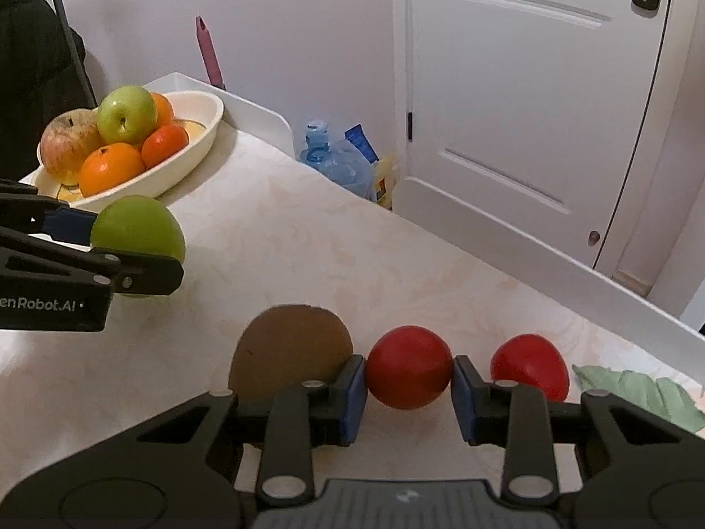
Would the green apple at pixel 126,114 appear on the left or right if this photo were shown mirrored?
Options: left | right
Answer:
right
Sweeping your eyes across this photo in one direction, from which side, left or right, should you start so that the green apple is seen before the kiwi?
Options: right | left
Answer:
left
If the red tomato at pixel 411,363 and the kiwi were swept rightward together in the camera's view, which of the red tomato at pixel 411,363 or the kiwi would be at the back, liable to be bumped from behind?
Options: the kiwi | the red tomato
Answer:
the kiwi
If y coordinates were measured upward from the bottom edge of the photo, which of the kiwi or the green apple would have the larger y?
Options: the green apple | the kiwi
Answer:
the green apple
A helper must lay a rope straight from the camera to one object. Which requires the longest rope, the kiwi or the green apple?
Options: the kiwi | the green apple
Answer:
the green apple
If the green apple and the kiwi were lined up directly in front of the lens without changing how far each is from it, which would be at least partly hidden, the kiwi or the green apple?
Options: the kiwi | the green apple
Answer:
the green apple
